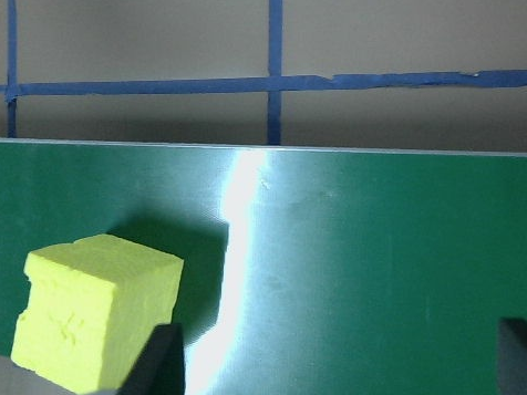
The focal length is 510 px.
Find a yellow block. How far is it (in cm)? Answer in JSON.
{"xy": [94, 310], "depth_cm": 24.5}
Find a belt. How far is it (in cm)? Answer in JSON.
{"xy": [409, 247], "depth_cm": 25.4}
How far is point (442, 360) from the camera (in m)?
0.250
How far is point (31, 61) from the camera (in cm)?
43.2
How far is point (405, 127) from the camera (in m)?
0.322
